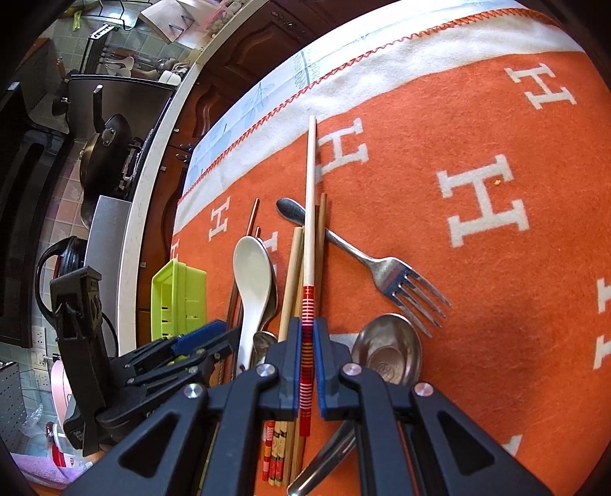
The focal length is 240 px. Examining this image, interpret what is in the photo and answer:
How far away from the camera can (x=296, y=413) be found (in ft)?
0.211

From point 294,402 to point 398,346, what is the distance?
0.216ft

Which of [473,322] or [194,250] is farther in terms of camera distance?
[194,250]

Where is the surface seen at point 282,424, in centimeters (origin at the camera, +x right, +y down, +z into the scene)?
(-1.7, 12.0, 14.2)

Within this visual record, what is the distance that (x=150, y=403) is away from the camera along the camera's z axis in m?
0.093

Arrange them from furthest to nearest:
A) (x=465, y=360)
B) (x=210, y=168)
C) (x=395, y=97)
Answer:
(x=210, y=168) > (x=395, y=97) > (x=465, y=360)

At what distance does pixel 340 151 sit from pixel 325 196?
0.039m

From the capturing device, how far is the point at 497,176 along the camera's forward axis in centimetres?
8.6

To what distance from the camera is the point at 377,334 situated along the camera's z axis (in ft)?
0.379

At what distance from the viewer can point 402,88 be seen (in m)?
0.128

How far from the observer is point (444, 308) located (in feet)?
0.330

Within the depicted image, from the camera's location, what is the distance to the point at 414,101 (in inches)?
4.76

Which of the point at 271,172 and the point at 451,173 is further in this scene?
the point at 271,172

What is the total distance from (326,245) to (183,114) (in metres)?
0.652

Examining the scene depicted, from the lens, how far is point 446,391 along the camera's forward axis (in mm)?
90

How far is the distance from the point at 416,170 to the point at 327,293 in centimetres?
9.6

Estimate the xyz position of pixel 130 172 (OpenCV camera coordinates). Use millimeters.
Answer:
(-583, -300, 571)

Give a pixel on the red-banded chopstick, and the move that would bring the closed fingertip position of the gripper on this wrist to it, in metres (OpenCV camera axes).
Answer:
(310, 214), offset (0.002, -0.067, 0.017)
